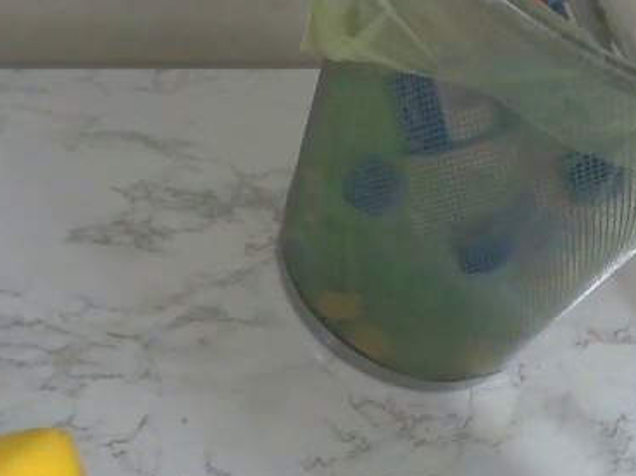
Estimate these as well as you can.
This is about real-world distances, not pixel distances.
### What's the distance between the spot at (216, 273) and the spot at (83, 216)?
Around 3.8 inches

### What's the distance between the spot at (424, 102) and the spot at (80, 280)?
Around 10.3 inches

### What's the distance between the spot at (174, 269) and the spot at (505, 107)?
Around 10.8 inches

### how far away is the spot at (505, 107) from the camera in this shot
Around 10.9 inches

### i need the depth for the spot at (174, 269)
Around 18.7 inches

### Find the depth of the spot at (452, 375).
Around 17.7 inches

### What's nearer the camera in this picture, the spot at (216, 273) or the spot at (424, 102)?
The spot at (424, 102)

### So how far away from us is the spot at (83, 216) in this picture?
Around 19.0 inches

